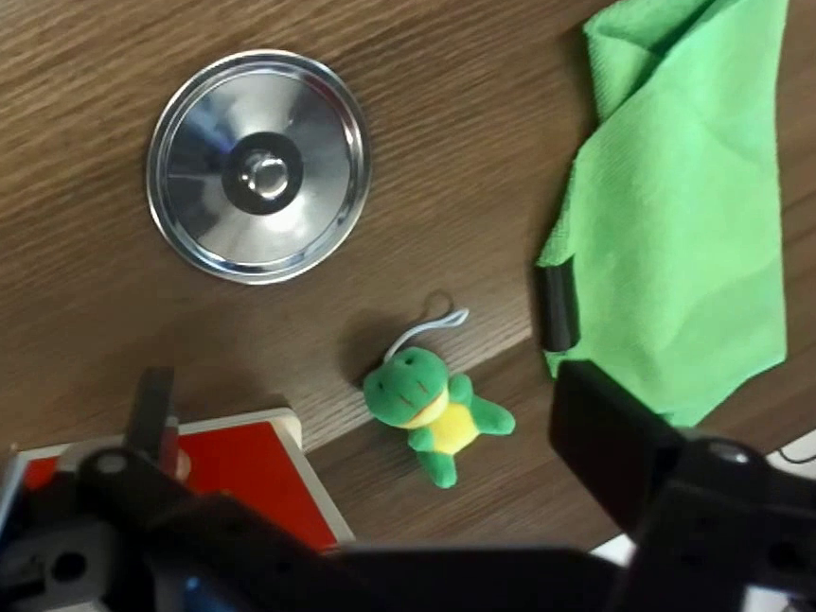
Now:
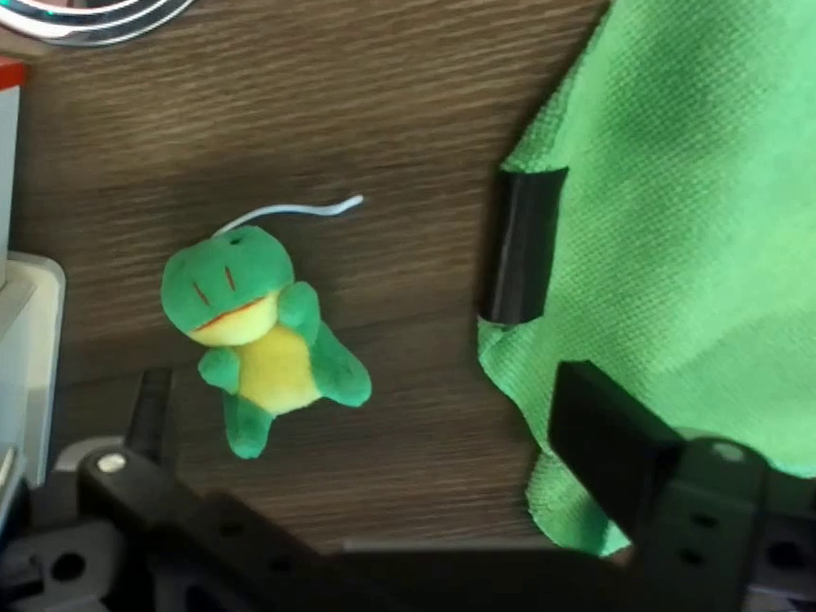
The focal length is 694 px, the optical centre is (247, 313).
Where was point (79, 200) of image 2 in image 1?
[295, 365]
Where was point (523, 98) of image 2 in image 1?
[539, 222]
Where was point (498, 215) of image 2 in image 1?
[540, 289]
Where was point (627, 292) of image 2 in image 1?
[628, 311]
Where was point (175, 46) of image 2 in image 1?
[340, 259]
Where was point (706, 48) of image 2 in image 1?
[635, 179]
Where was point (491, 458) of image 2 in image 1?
hidden
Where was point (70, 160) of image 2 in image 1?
[287, 343]
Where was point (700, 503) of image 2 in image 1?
on the gripper
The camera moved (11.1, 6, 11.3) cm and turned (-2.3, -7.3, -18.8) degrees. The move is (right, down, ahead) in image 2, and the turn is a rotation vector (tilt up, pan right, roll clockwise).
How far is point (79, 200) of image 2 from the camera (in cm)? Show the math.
Match in image 1: (295, 365)
Lens distortion: small
With the camera's turn undone = (295, 365) rotated by (2.3, 7.3, 18.8) degrees = (368, 365)
Shift in x = 368 - 79 = 289 px
Pixels from centre = 368 - 247 = 121 px
Depth = (focal length × move right - pixels from centre × move ahead) / shift = (694 × 11.1 - 121 × 11.3) / 289 = (7703.4 - 1367.3) / 289 = 6336.1 / 289 = 21.9 cm
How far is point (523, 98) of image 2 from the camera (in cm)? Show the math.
Match in image 1: (539, 222)
Lens distortion: small
With the camera's turn undone = (539, 222) rotated by (2.3, 7.3, 18.8) degrees = (669, 308)
Shift in y = 308 - 98 = 210 px
Pixels from centre = 308 - 313 = -5 px
Depth = (focal length × move down - pixels from centre × move ahead) / shift = (694 × 6 - (-5) × 11.3) / 210 = (4164 - (-56.5)) / 210 = 4220.5 / 210 = 20.1 cm
